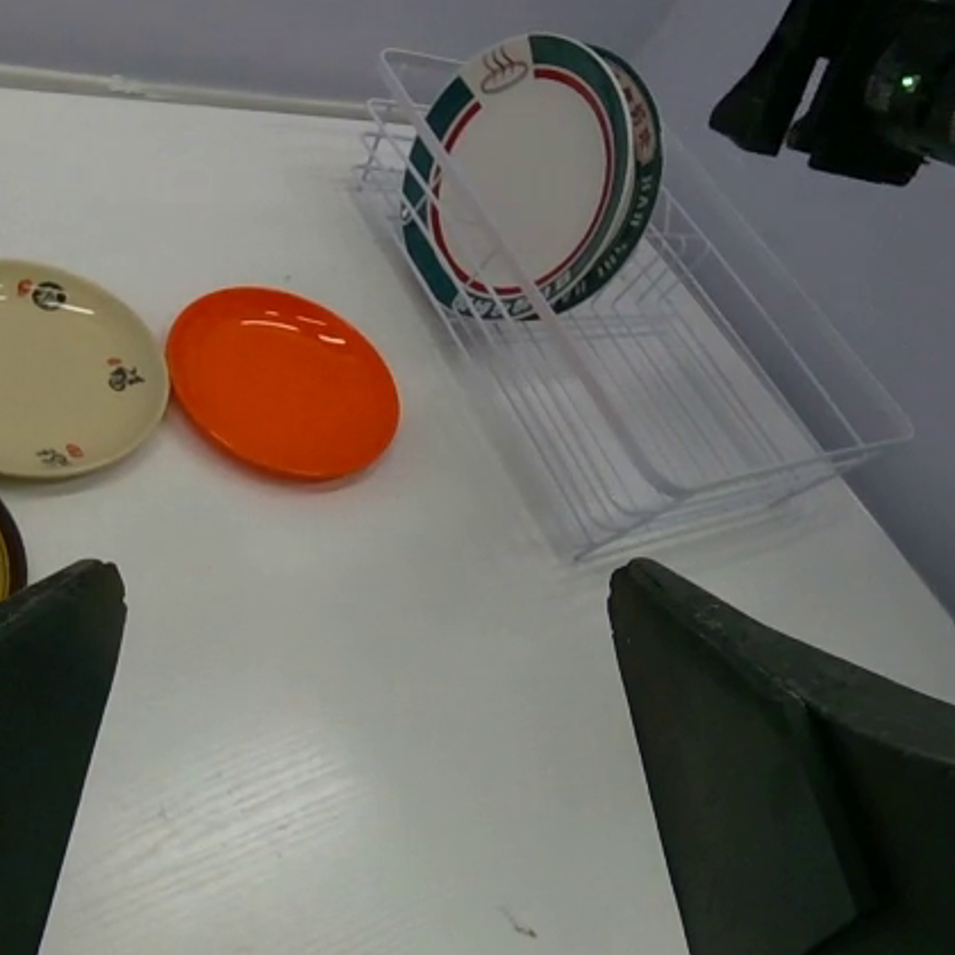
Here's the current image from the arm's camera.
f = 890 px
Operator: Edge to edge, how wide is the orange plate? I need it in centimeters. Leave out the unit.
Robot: 15.0
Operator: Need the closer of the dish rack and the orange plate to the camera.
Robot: orange plate
